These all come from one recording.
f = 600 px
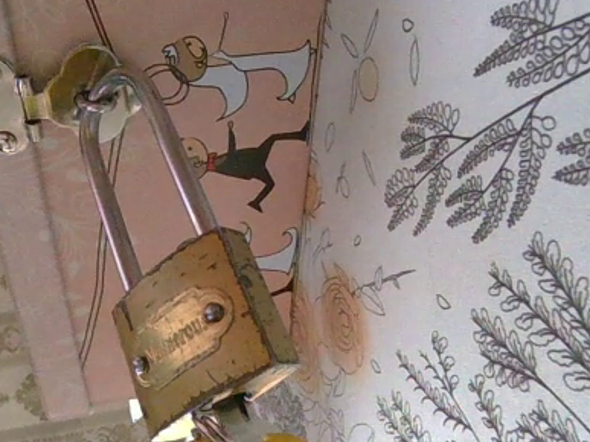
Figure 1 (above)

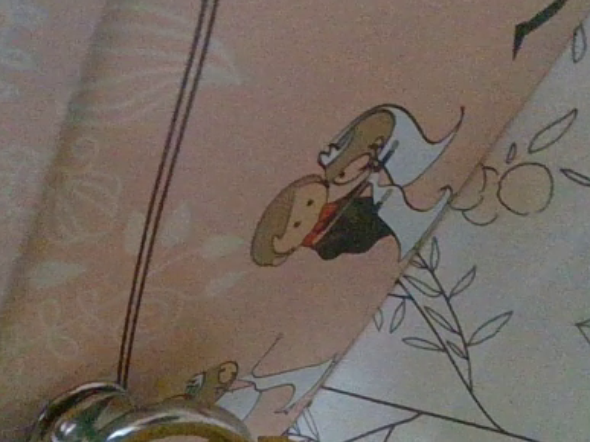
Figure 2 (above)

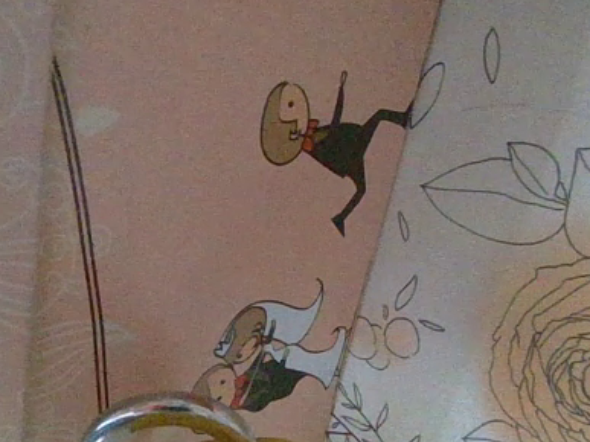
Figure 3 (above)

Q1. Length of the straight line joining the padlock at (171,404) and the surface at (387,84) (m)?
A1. roughly 0.065m

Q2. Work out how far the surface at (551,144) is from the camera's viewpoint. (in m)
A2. roughly 0.098m

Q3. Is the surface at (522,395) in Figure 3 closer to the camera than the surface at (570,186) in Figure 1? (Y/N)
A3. N

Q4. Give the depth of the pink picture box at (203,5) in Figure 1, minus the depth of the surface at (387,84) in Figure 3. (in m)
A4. 0.030m

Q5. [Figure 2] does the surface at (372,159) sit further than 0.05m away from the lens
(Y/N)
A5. Y

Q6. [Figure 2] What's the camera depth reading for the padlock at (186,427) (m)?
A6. roughly 0.076m

